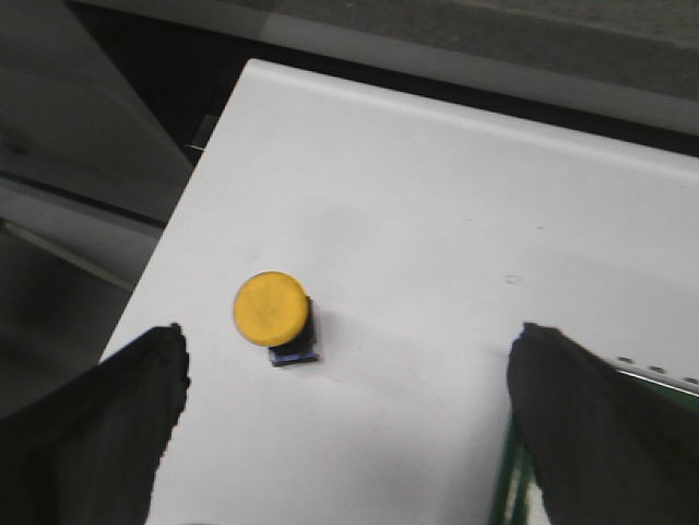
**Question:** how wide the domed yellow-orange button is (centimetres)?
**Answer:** 3.7

